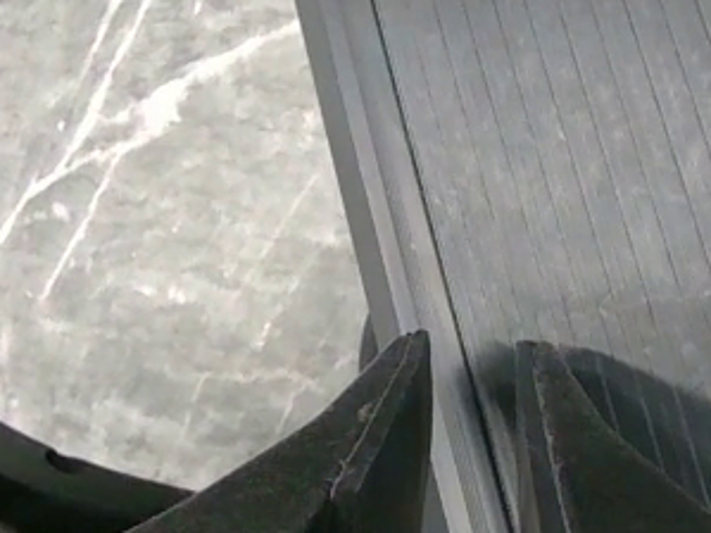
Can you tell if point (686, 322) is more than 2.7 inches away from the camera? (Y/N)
Y
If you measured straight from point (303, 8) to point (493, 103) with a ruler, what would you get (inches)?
1.6
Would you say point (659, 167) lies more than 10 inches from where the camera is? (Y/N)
N
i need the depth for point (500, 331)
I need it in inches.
5.9
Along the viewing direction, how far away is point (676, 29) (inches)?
5.3
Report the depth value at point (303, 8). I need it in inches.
6.7
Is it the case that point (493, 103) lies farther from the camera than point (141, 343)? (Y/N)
N
